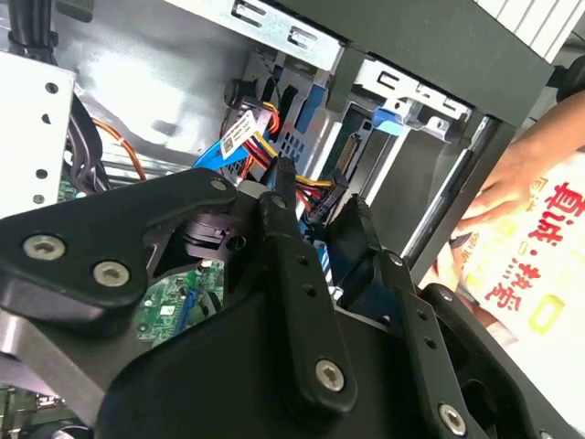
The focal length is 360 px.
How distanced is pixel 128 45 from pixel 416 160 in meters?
0.216

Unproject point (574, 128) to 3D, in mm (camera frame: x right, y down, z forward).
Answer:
(409, -129, 517)

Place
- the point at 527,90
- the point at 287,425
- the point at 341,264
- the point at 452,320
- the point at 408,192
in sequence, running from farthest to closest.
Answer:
1. the point at 408,192
2. the point at 527,90
3. the point at 341,264
4. the point at 452,320
5. the point at 287,425

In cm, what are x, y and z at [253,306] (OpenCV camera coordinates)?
(-0.8, 1.9, 7.9)

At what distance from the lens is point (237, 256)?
119 mm

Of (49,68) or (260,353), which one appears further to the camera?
(49,68)

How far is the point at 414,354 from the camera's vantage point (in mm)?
78

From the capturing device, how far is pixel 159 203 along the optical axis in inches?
3.51

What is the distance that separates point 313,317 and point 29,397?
399 mm

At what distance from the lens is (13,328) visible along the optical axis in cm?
6.0

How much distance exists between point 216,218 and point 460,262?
51.5cm

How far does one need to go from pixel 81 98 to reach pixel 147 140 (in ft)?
0.176

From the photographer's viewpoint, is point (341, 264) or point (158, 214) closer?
point (158, 214)

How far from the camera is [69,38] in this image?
0.236 metres

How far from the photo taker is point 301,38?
131 millimetres

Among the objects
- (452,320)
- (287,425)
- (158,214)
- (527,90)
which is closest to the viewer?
(287,425)

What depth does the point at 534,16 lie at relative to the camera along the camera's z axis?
0.405 m

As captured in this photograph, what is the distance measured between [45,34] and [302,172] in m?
0.129

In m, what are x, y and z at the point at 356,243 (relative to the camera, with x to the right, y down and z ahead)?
(0.025, 0.010, 0.139)

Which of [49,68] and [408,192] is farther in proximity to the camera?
[408,192]

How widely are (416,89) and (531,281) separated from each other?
0.576 metres

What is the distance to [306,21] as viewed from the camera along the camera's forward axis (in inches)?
5.05

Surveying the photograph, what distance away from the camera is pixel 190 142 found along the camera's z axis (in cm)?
30.7
